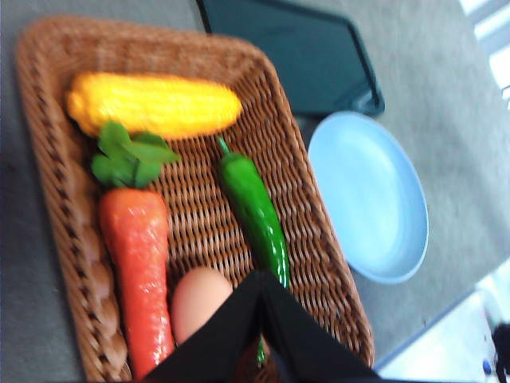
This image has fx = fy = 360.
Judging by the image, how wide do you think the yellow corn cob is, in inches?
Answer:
1.7
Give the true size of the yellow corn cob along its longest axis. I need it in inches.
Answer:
5.3
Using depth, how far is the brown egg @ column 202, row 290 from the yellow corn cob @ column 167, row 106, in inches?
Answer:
5.1
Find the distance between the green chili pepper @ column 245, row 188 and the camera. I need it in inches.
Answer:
11.5
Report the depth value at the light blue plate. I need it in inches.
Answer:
18.1
